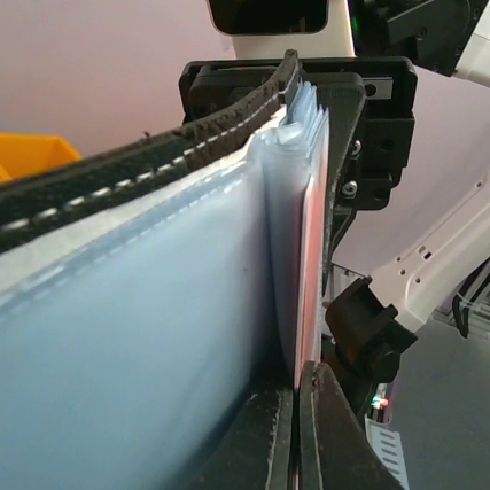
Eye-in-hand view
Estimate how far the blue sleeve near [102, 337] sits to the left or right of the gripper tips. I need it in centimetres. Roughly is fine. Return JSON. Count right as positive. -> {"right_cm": -2}
